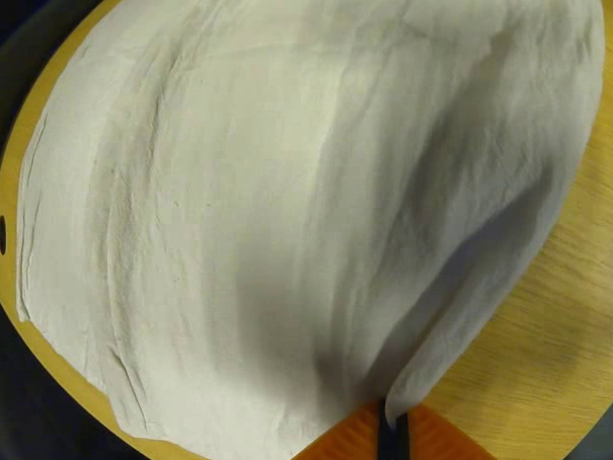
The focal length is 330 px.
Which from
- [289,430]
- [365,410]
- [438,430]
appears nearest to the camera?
[438,430]

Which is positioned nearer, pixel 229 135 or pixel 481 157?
pixel 481 157

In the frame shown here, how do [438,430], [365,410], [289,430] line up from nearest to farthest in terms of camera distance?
[438,430], [365,410], [289,430]

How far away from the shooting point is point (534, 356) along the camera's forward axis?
106mm

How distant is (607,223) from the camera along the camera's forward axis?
0.089 m

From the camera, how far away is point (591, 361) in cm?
9.4

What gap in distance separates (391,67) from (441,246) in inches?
3.34

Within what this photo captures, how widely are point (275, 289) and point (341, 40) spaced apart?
0.418 feet

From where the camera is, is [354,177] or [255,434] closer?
[354,177]

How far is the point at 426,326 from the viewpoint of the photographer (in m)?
0.118

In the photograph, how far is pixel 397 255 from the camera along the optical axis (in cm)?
12.1

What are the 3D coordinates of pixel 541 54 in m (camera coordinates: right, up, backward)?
(0.084, 0.088, -0.088)

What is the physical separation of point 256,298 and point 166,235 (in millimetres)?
64

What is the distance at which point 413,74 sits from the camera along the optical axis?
110mm

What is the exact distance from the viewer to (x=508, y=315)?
110 millimetres

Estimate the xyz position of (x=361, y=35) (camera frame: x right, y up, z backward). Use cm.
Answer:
(1.5, 9.6, -11.6)

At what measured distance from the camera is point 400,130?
0.115 metres

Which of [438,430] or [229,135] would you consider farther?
[229,135]

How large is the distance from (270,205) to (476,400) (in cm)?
14.1

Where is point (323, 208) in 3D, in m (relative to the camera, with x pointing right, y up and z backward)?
(0.007, 0.010, -0.130)

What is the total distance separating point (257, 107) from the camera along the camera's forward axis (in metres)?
0.136

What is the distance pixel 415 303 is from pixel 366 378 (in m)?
0.048
